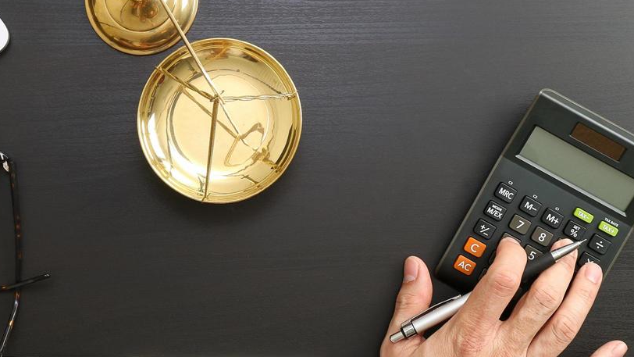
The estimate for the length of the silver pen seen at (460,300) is 14 cm.
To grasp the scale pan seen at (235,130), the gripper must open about 11 cm.
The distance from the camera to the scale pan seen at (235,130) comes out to 54 cm.
